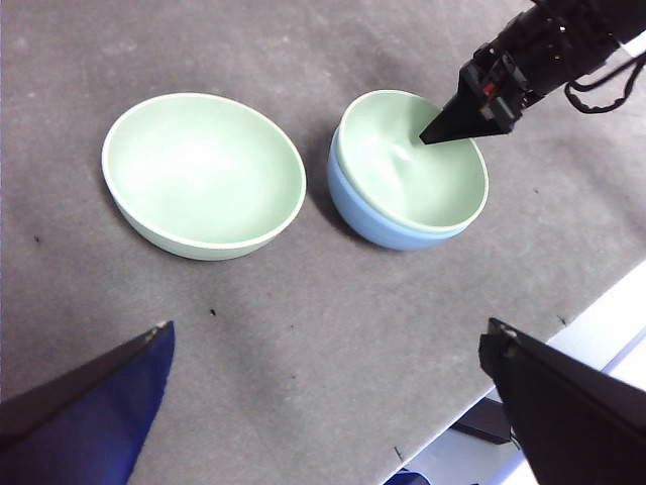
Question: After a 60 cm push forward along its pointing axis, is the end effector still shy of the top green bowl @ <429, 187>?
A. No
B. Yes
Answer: A.

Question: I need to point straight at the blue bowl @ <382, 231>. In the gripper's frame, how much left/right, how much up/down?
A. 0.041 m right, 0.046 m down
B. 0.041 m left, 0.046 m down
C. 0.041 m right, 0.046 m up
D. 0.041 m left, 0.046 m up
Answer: A.

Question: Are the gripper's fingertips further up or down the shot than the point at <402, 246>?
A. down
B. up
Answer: A.

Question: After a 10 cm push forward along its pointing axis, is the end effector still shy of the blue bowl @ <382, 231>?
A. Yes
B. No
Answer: A.

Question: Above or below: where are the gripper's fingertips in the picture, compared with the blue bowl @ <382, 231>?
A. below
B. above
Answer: A.

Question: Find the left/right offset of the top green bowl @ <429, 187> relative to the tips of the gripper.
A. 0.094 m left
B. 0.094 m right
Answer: B.

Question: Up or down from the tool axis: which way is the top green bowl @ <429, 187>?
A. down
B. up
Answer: A.

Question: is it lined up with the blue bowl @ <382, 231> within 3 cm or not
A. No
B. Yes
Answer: A.

